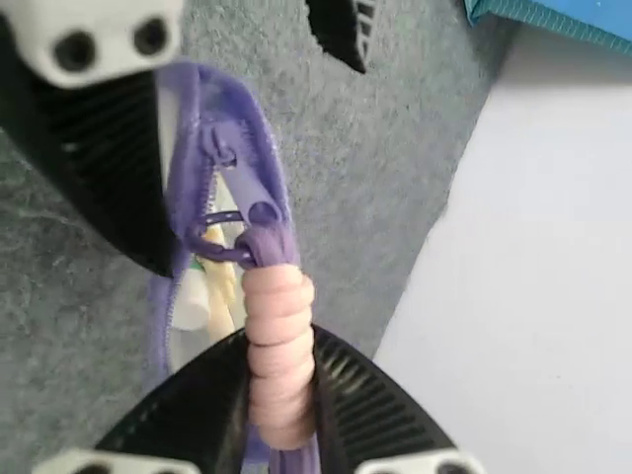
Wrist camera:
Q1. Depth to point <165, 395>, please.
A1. 8.8 cm or so.

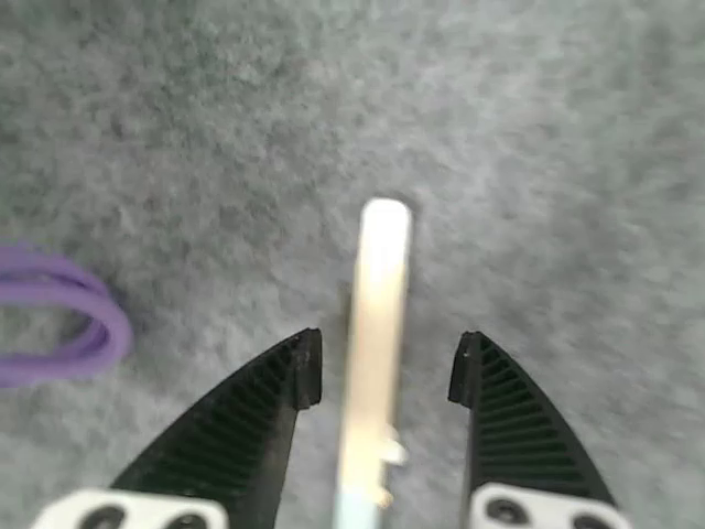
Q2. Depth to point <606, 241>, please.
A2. 13.6 cm or so.

